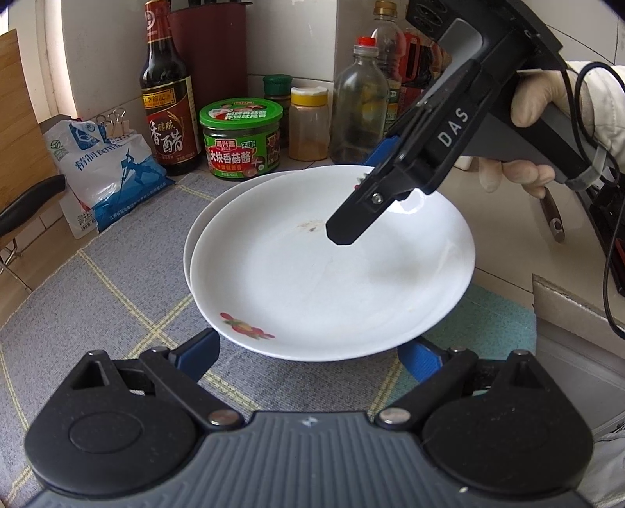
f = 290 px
What's the camera depth reading for the spot at pixel (225, 88) (cm)? Format: JSON Answer: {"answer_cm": 35.2}
distance from camera to the spot at pixel (334, 405) (cm)? Format: JSON Answer: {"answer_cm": 16.1}
Compute the depth of the spot at pixel (121, 229) in camera coordinates. I need it in cm. Format: JSON Answer: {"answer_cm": 27.1}
Figure out whether the spot at pixel (415, 87) or the spot at pixel (186, 122) is nearer the camera. Format: JSON Answer: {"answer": "spot at pixel (186, 122)"}
How far is the spot at pixel (524, 184) from me, looking through this camera (cm)? Format: JSON Answer: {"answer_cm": 15.9}
How far apart, point to point, are the spot at pixel (415, 87) and the spot at pixel (225, 88) (cm)? Format: JSON Answer: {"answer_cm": 31.8}
How far is the spot at pixel (124, 369) from me, looking through this camera (cm)? Format: JSON Answer: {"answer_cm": 8.1}
How far is it from the spot at pixel (186, 122) over to the spot at pixel (334, 405) (cm)? Format: JSON Answer: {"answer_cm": 34.8}
